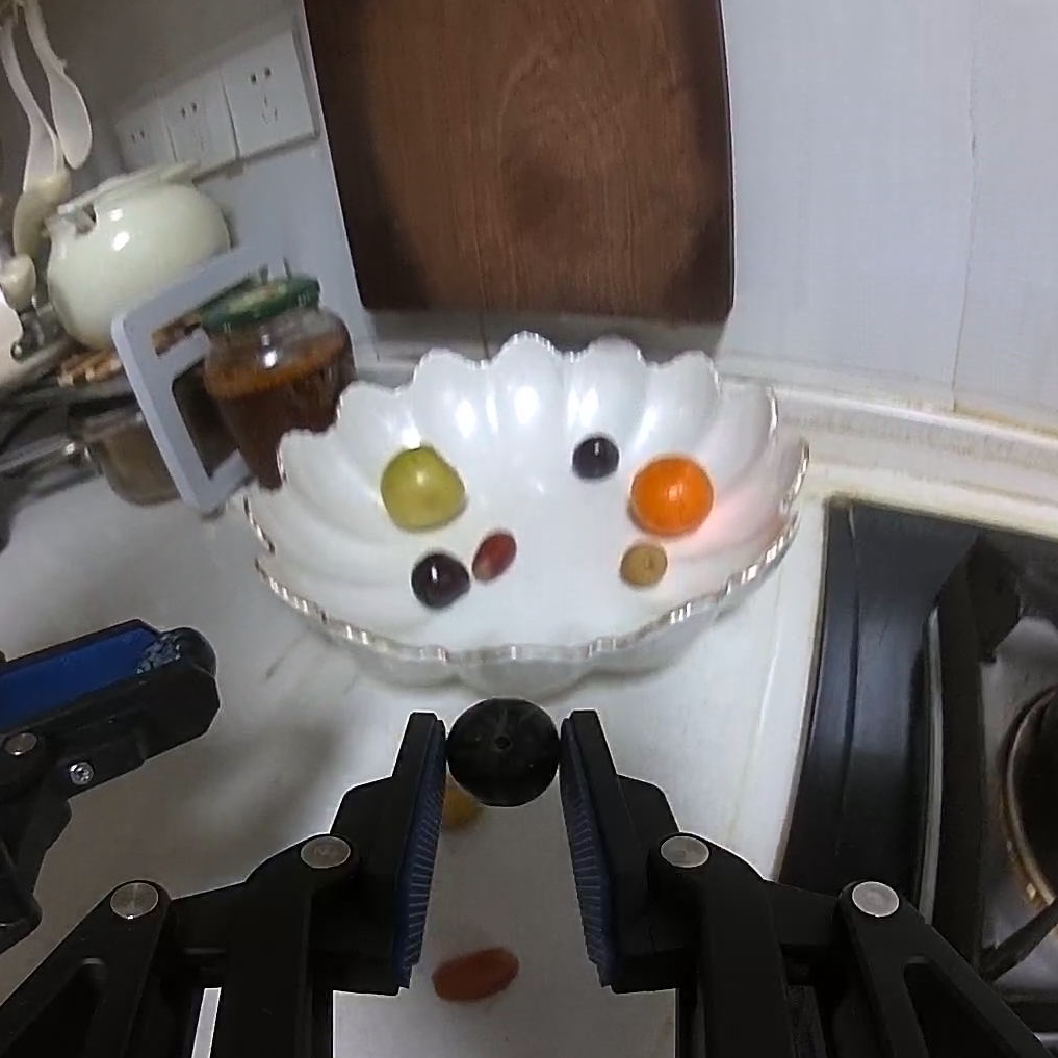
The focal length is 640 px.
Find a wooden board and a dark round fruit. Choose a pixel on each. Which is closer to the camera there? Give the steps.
Wooden board: at (518, 27), depth ~ 27.5 cm
Dark round fruit: at (500, 745), depth ~ 11.9 cm
Comparison: 11.9 < 27.5
Answer: dark round fruit
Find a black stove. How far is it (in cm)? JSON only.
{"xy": [991, 651], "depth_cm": 23.1}
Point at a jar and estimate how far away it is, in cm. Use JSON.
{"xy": [281, 356], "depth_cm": 36.8}
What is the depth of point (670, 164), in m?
0.30
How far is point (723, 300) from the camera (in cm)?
33.6
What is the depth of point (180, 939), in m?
0.06
